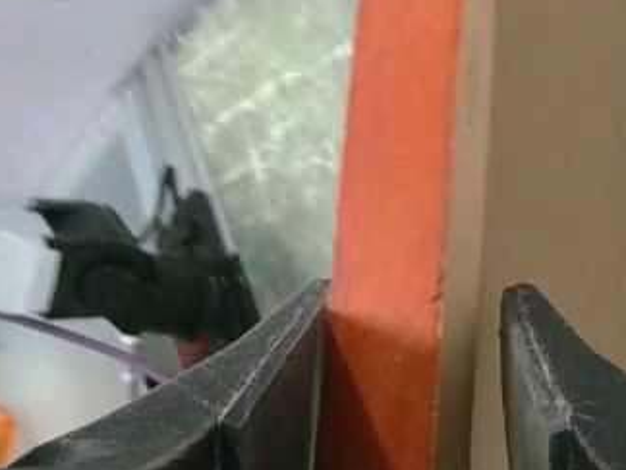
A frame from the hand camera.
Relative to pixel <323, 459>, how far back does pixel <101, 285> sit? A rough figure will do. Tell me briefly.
Roughly 0.48 meters.
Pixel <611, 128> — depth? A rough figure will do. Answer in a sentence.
It's 0.24 meters away.
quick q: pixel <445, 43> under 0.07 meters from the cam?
No
